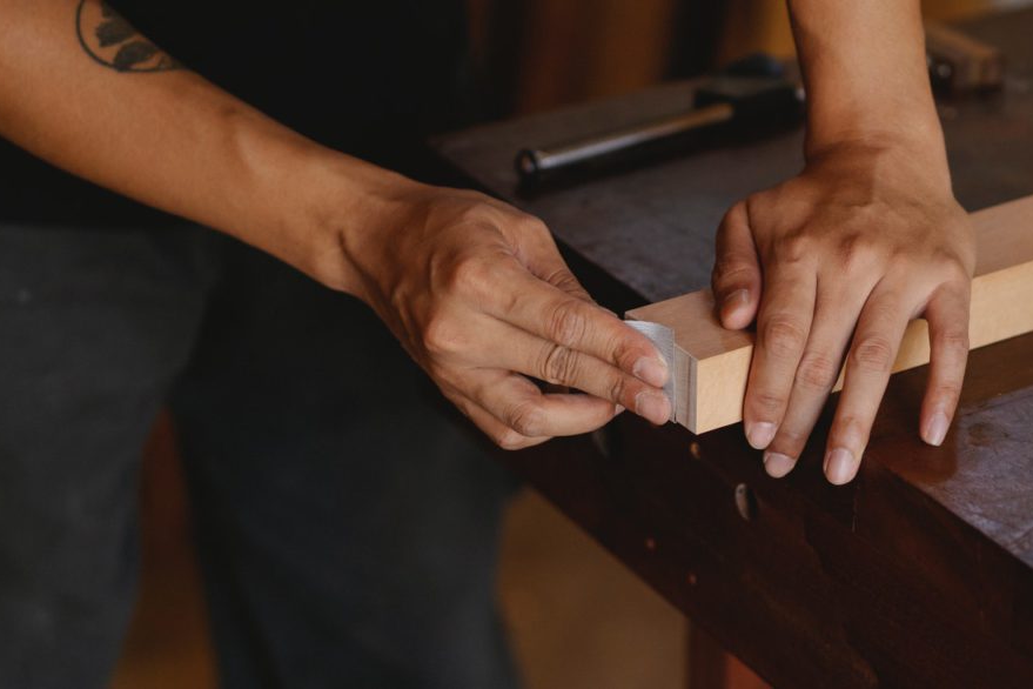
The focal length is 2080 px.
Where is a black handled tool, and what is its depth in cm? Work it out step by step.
Location: (702, 114)
Edges: (516, 167), (800, 88)
Size in the image = √((800 - 516)² + (167 - 88)²) = 295 px
True size ≈ 18.0 cm
Distance from the camera = focal length · true size / size in the image = 2080 · 18.0 / 295 = 126.9 cm
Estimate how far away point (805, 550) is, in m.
0.982
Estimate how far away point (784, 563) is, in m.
1.000
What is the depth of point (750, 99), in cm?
127.1
